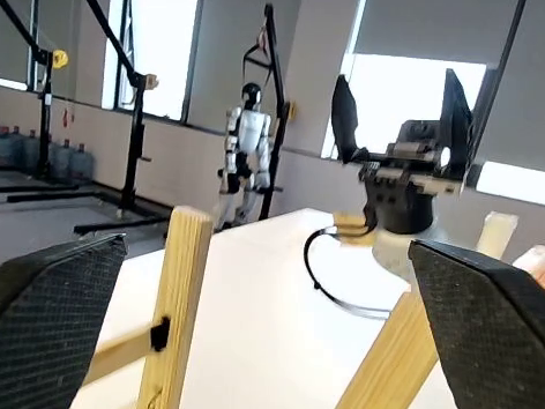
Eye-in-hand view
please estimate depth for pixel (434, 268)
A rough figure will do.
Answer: Roughly 8 centimetres from the viewpoint.
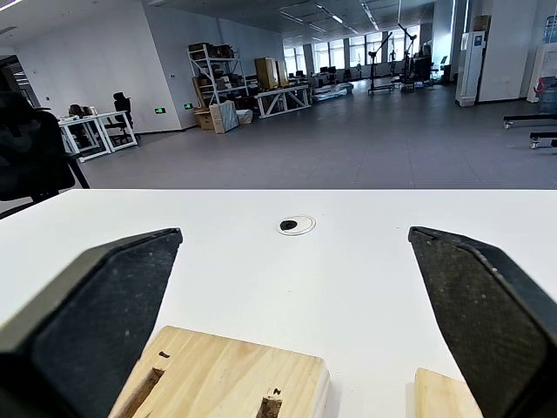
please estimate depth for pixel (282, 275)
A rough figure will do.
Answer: Roughly 29 centimetres from the viewpoint.
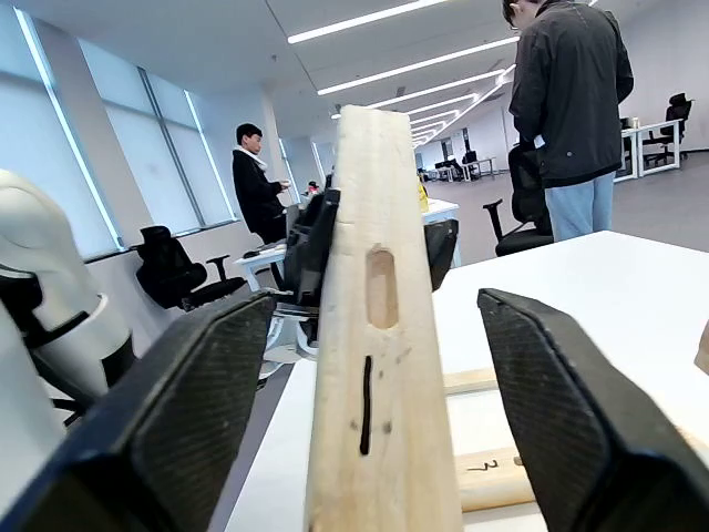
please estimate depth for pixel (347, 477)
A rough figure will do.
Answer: Roughly 8 centimetres from the viewpoint.
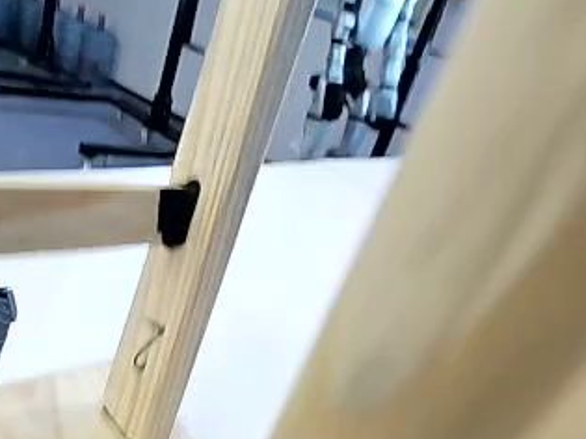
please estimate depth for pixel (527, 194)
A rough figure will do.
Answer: Roughly 7 centimetres from the viewpoint.
